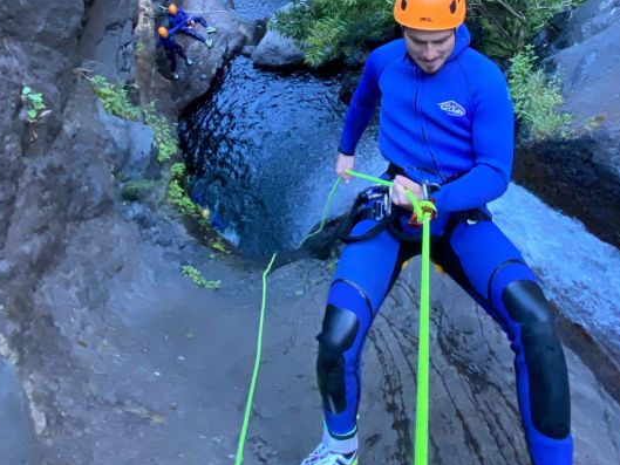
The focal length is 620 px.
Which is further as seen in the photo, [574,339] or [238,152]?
[238,152]

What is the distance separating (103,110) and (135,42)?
269 cm

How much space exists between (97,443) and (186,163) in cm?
548

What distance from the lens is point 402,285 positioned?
13.3ft

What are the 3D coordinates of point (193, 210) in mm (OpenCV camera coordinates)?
(-1021, -188, 5583)

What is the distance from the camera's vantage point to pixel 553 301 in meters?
3.97

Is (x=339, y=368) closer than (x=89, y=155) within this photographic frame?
Yes

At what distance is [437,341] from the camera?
349 centimetres

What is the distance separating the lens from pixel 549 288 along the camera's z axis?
161 inches

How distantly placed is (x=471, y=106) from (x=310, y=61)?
6.10 meters

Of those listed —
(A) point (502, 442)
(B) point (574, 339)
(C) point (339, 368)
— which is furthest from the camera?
(B) point (574, 339)

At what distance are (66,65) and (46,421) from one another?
2.58 meters

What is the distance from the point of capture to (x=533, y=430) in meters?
2.16

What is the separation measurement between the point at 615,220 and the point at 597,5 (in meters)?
2.57

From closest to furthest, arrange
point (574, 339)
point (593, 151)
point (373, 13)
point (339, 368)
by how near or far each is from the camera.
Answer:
point (339, 368) < point (574, 339) < point (593, 151) < point (373, 13)

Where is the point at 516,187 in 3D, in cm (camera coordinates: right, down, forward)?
(184, -39, 542)

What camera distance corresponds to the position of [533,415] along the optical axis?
2.16m

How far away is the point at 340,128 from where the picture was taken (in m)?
8.03

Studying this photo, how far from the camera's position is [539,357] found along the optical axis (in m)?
2.17

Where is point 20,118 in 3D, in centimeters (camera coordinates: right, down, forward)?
(-162, -63, 365)

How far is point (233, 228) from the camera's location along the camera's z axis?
6.78 m

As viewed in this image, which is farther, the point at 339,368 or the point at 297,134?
the point at 297,134

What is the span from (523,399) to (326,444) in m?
0.83
